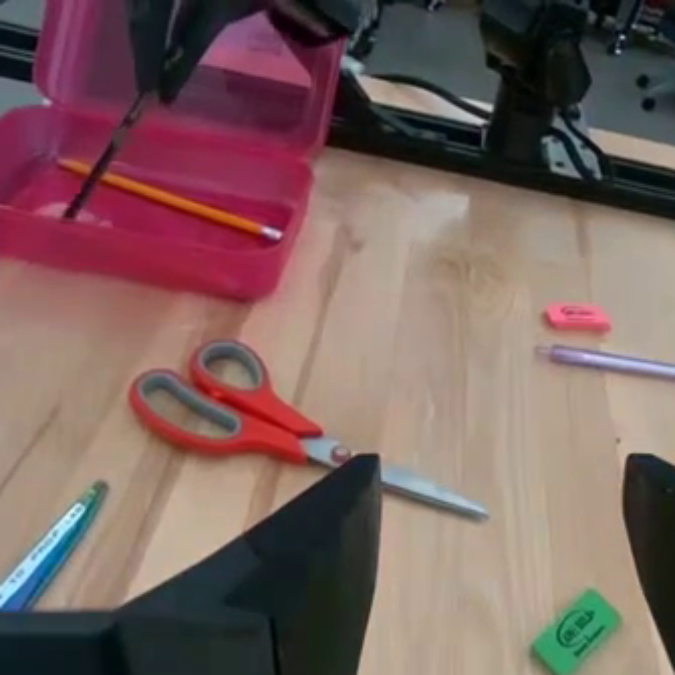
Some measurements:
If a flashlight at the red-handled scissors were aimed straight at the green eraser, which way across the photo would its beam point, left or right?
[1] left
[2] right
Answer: [2]
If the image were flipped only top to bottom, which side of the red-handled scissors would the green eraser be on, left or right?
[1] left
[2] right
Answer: [2]
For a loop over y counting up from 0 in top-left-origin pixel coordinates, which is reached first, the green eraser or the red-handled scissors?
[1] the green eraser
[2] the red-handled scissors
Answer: [2]
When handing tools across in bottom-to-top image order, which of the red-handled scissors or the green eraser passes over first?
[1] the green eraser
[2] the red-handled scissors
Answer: [1]
